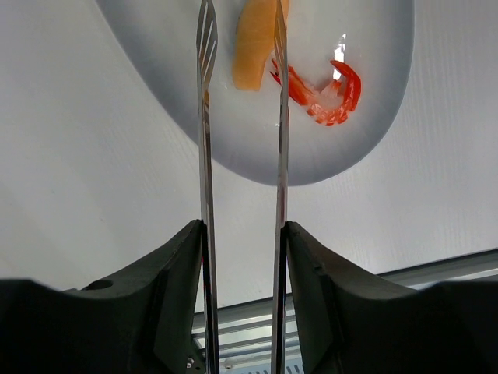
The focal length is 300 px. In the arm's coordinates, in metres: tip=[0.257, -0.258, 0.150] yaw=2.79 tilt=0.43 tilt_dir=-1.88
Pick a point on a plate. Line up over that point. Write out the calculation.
Plate: at (367, 33)
Going straight down, the gripper lands at: (250, 153)
Offset right in the picture: about 0.085 m
Offset up in the picture: about 0.093 m
Picture right, in the arm's axes = (cos(yaw), sin(yaw)) = (cos(2.79), sin(2.79)) = (-0.939, 0.344)
Picture up, in the arm's axes = (-sin(yaw), cos(yaw)) = (-0.344, -0.939)
Move = offset right * picture right + offset up * picture up = 0.085 * (-0.939, 0.344) + 0.093 * (-0.344, -0.939) = (-0.112, -0.058) m
Target = tip + move = (0.257, -0.258) + (-0.112, -0.058) = (0.145, -0.316) m
Distance to move = sqrt((-0.112)^2 + (-0.058)^2) = 0.126 m
Lined up before moving (within 0.02 m)? 0.126 >= 0.02, so no
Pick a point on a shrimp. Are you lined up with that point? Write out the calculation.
Shrimp: at (317, 101)
Going straight down, the gripper lands at: (250, 153)
Offset right in the picture: about 0.053 m
Offset up in the picture: about 0.043 m
Picture right, in the arm's axes = (cos(yaw), sin(yaw)) = (cos(2.79), sin(2.79)) = (-0.939, 0.344)
Picture up, in the arm's axes = (-sin(yaw), cos(yaw)) = (-0.344, -0.939)
Move = offset right * picture right + offset up * picture up = 0.053 * (-0.939, 0.344) + 0.043 * (-0.344, -0.939) = (-0.065, -0.022) m
Target = tip + move = (0.257, -0.258) + (-0.065, -0.022) = (0.192, -0.280) m
Distance to move = sqrt((-0.065)^2 + (-0.022)^2) = 0.069 m
Lined up (within 0.02 m)? 0.069 >= 0.02, so no
